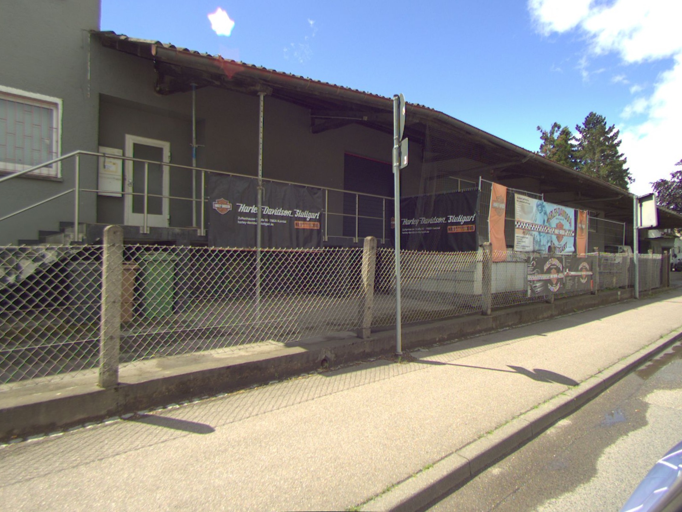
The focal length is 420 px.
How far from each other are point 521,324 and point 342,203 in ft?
19.5

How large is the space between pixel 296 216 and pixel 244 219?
1272mm

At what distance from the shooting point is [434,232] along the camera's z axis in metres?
10.2

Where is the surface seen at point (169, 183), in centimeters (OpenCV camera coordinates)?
(-382, -156, 935)

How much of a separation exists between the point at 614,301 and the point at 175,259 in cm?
1191

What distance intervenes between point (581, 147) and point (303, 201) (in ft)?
220

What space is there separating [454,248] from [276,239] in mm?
4115

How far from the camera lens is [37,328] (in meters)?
5.90

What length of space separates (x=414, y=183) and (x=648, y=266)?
29.1 feet

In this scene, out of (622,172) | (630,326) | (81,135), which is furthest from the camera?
(622,172)

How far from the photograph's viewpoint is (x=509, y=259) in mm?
10473

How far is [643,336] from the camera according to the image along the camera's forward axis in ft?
24.5

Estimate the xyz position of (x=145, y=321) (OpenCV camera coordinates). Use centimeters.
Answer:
(-310, 98, 663)

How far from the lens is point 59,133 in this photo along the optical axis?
297 inches

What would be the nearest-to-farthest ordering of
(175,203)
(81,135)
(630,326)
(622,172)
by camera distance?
(81,135), (630,326), (175,203), (622,172)

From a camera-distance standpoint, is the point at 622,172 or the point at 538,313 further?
the point at 622,172

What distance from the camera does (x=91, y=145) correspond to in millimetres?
7871

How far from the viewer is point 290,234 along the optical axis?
8.93 meters

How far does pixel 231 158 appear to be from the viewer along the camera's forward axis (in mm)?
9878

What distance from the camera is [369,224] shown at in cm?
1353

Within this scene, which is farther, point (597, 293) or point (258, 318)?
point (597, 293)

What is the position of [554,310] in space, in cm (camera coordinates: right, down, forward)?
(477, 116, 956)
